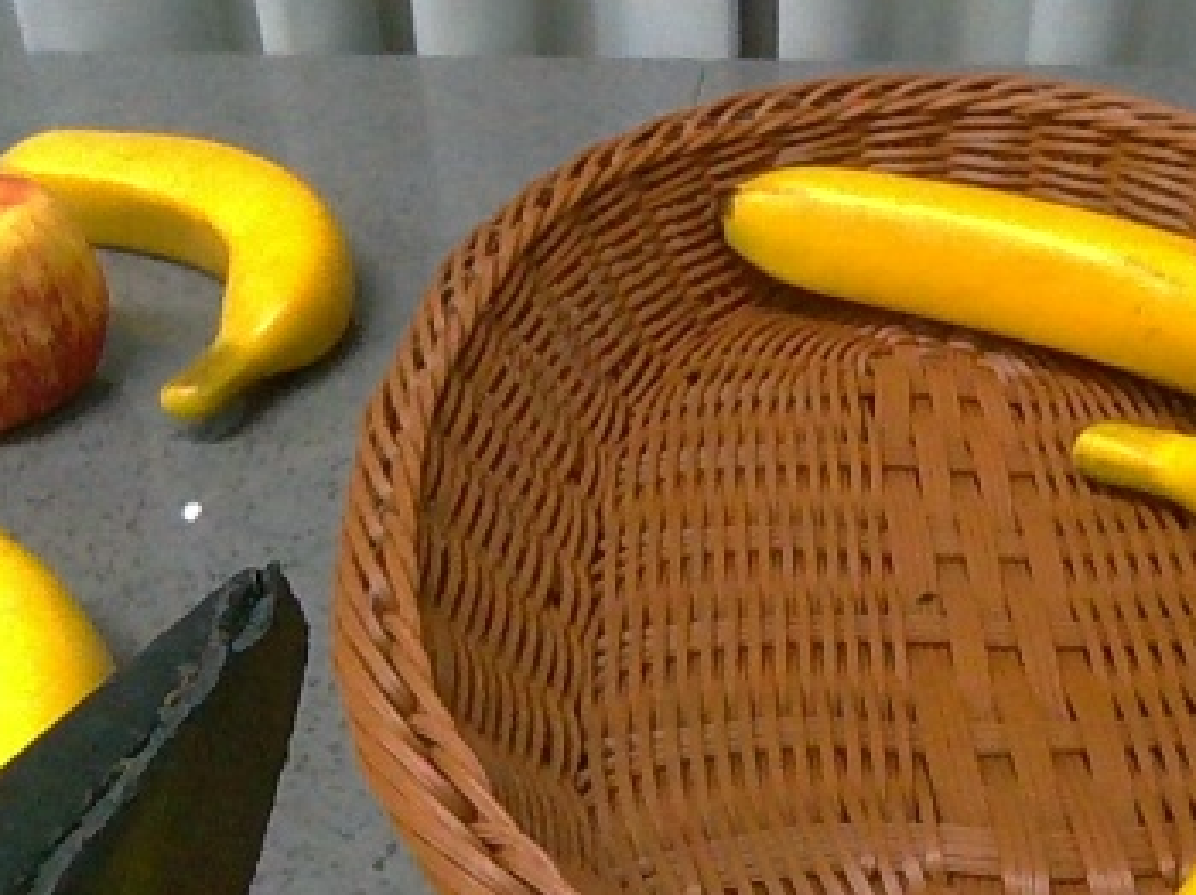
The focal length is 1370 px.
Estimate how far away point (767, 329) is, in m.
0.406
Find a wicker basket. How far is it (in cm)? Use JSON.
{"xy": [814, 732], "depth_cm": 27.9}
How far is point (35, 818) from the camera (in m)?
0.075
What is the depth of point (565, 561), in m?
0.313
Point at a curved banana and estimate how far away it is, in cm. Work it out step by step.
Location: (1149, 302)
Edges: (1044, 344), (1085, 210)
Size in the image = √((1085 - 1044)² + (344 - 210)²) = 140 px
Real size ≈ 3.9 cm
Depth = focal length · real size / size in the image = 1370 · 3.9 / 140 = 38.2 cm
